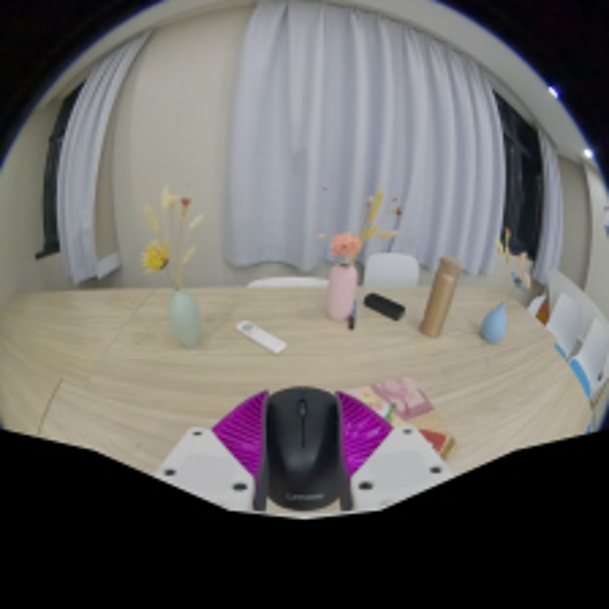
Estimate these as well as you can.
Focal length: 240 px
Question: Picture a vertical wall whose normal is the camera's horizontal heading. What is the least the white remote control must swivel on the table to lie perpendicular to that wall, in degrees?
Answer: Approx. 53°.

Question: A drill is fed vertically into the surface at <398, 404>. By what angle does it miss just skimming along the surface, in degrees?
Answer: Approx. 90°.

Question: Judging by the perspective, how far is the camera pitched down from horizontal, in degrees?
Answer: Approx. 29°.

